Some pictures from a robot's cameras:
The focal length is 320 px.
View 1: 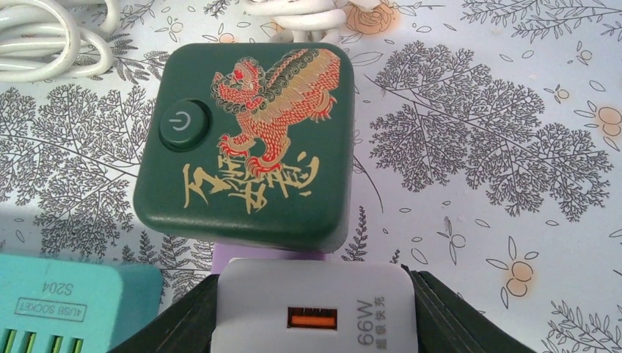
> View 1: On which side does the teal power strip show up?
Left
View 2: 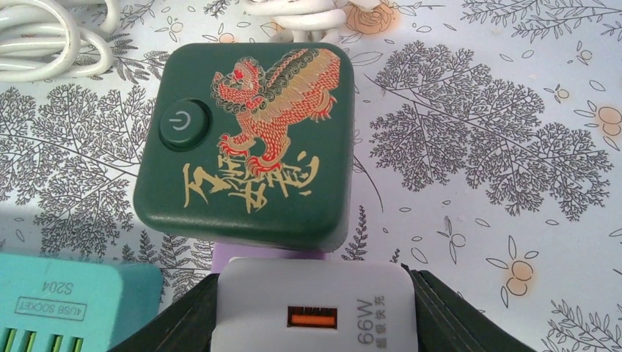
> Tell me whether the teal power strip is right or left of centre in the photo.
Left
